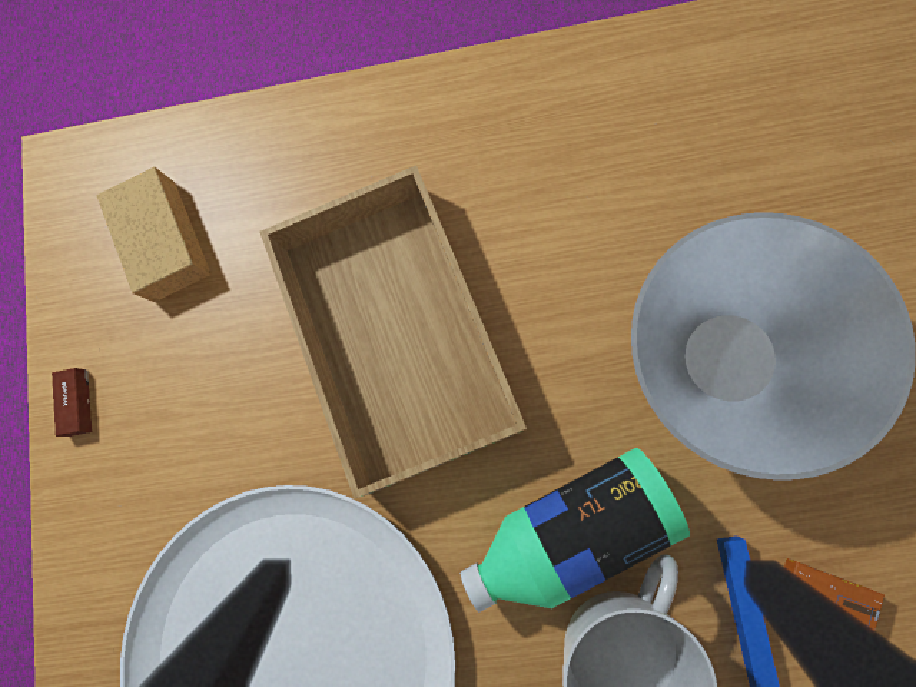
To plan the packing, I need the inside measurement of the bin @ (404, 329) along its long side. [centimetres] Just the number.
21.1
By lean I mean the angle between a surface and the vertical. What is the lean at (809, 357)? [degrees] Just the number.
35
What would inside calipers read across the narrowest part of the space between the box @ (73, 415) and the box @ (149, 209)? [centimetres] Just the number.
8.1
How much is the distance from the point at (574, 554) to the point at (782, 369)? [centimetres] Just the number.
21.4
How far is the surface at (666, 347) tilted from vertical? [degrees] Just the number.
35
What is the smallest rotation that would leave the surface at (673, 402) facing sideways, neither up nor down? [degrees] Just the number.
33
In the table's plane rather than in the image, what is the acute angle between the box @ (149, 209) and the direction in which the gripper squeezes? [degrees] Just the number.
65
